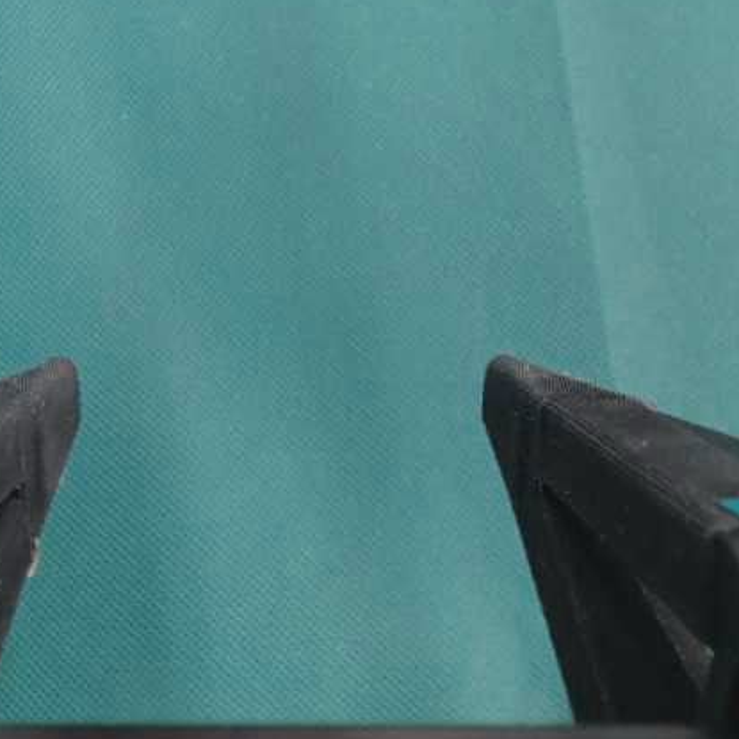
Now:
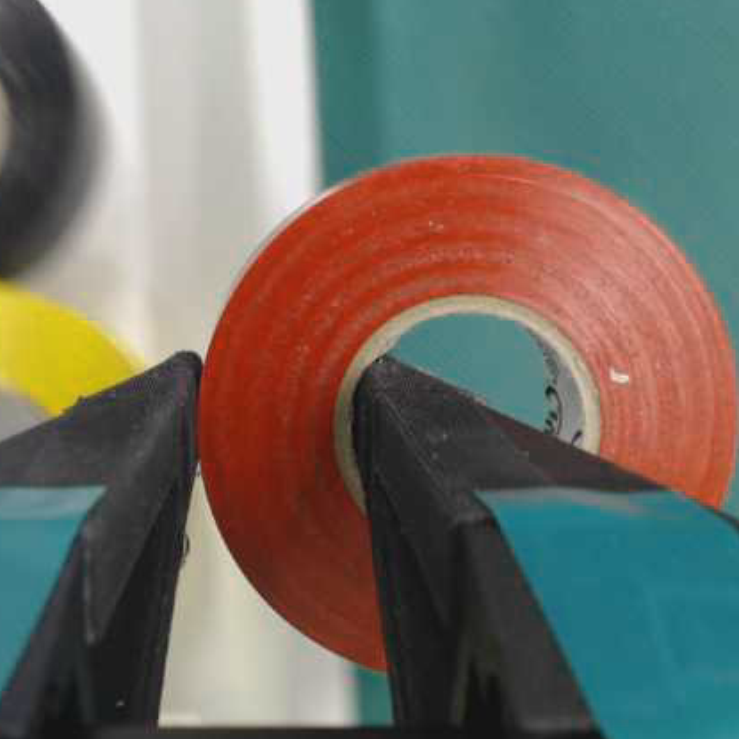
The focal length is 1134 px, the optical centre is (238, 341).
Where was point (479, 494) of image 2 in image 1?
on the gripper
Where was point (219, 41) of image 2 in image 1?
out of view
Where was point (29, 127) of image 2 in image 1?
out of view
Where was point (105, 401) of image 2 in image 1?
on the gripper
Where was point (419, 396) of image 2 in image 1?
on the gripper
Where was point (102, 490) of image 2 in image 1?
on the gripper
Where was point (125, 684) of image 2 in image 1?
on the gripper
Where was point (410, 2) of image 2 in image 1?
out of view
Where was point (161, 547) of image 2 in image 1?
on the gripper
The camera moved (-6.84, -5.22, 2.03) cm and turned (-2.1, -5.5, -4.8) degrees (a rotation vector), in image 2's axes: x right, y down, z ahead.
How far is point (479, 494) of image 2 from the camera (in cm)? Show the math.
In image 1: it moves with the camera, so can't triangulate
Estimated depth ≈ 9.1 cm
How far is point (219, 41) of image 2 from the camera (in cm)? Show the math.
In image 1: out of view, so can't triangulate
Estimated depth ≈ 25.0 cm
